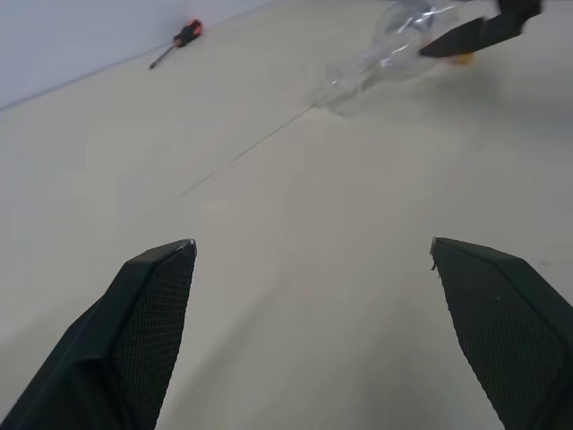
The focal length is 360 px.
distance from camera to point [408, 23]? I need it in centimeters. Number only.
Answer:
35.0
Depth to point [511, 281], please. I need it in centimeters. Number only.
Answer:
6.9
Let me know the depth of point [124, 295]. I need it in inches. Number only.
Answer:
2.6
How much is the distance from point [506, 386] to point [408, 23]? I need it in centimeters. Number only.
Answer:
36.5
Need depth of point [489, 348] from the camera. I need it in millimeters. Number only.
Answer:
75
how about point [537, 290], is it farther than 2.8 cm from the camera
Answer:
yes
